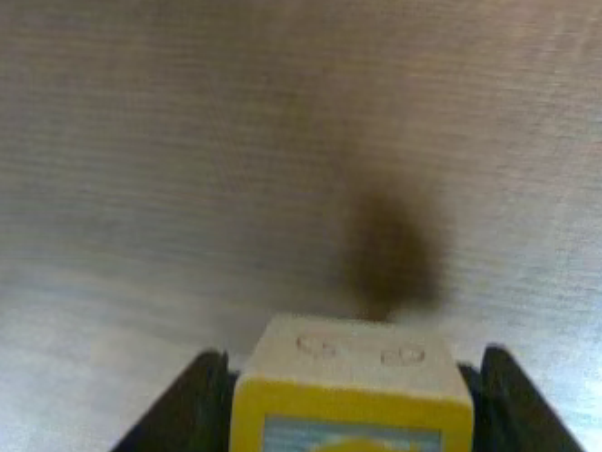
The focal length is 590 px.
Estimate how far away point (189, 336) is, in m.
0.12
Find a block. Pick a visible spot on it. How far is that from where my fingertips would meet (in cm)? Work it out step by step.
Where the fingertips would meet: pixel (316, 385), depth ≈ 9.5 cm
Block: pixel (352, 398), depth ≈ 7.7 cm
Ahead = object depth - fingertip depth = 7.7 - 9.5 = -1.8 cm
Right of the fingertips ≈ 0.5 cm
Down from the fingertips ≈ -0.5 cm
Total distance = √(ahead² + right² + down²) = √((-1.8)² + 0.5² + (-0.5)²) = 1.9 cm
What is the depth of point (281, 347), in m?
0.09
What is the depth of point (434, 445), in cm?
7.7
